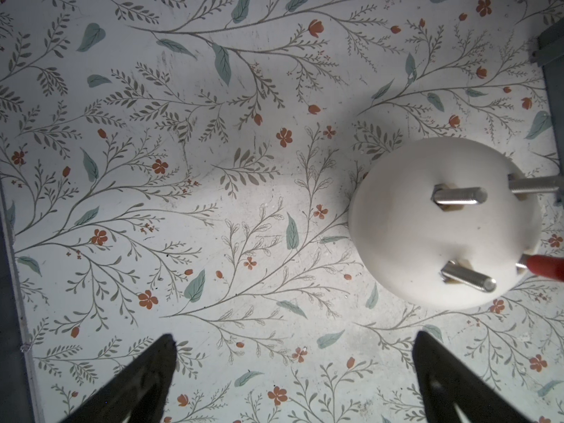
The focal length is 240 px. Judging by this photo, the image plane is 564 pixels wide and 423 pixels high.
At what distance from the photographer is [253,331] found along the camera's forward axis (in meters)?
0.246

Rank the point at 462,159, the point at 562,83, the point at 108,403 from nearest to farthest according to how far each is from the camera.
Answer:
the point at 108,403
the point at 462,159
the point at 562,83

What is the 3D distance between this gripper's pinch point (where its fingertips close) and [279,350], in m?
0.174

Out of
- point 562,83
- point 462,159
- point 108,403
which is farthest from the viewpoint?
point 562,83

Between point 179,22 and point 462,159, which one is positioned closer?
point 462,159

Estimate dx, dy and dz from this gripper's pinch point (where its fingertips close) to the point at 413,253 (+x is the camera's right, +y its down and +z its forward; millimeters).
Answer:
(74, -27, 41)

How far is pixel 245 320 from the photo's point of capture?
0.246 metres

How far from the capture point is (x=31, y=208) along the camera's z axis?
9.70 inches

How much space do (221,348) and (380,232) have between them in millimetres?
199

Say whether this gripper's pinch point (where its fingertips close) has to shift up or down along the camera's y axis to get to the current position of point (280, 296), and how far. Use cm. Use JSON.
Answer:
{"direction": "down", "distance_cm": 3.2}

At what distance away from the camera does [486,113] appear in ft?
0.771

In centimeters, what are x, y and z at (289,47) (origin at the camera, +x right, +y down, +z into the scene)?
(0.9, -15.4, 23.6)

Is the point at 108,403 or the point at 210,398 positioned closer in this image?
the point at 108,403

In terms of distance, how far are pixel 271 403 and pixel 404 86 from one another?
33.5 cm

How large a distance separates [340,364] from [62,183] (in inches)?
13.04

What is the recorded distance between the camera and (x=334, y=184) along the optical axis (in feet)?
0.788

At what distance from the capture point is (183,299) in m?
0.247

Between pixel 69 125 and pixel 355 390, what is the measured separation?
0.386m

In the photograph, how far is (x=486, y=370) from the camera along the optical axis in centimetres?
24.4

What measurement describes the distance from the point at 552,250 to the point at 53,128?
1.719 feet

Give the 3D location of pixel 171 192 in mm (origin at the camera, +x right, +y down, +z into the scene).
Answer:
(-110, -18, 243)

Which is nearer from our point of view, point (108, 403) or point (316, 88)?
point (108, 403)

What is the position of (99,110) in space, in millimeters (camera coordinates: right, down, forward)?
(-180, -94, 242)

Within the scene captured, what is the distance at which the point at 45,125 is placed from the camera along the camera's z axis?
243 mm

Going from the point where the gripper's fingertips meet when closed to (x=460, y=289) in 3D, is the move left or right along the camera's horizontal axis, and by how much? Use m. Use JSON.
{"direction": "right", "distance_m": 0.100}

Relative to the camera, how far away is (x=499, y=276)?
126 millimetres

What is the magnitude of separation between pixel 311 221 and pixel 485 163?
14.5 centimetres
